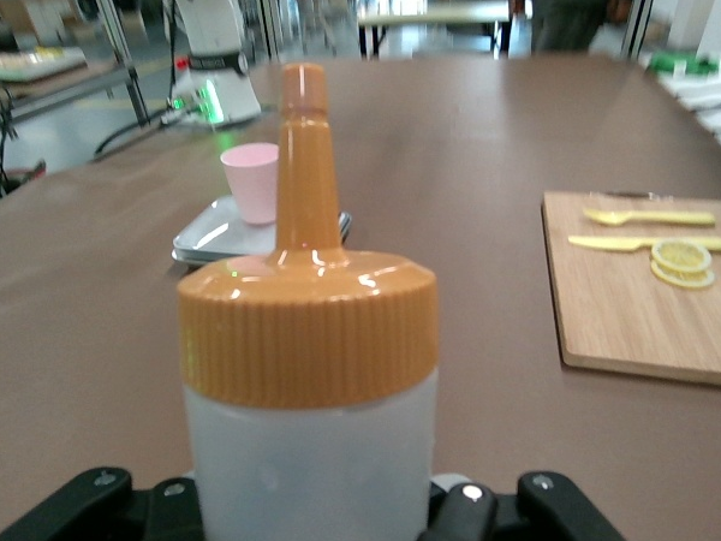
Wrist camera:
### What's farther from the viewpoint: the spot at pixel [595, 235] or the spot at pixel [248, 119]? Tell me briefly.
The spot at pixel [248, 119] is farther.

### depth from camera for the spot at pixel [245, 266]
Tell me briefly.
Its depth is about 94 millimeters.

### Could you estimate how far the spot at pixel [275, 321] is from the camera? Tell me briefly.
That's 78 millimeters.

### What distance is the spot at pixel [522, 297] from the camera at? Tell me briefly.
Looks like 504 millimeters.

